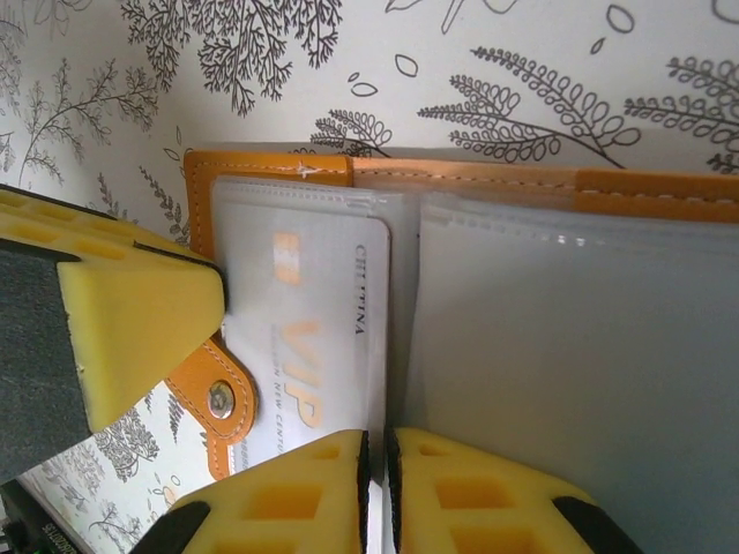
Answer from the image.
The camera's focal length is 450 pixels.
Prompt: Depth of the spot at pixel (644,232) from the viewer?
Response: Maybe 5.7cm.

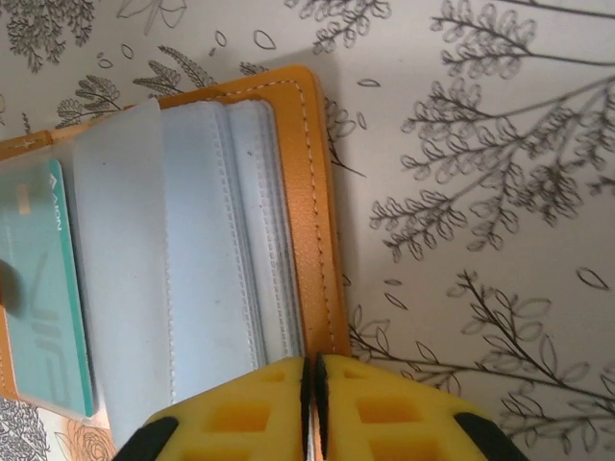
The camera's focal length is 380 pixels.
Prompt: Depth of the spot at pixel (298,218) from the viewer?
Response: Maybe 8.5cm.

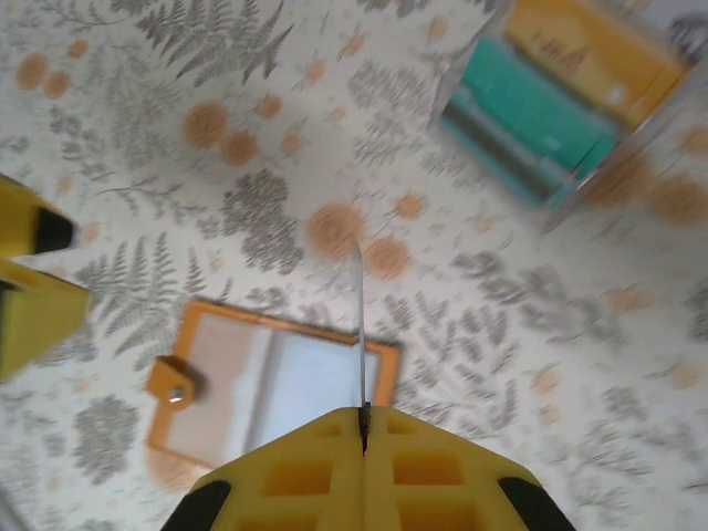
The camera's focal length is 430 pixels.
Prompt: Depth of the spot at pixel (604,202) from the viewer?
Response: Maybe 25.5cm.

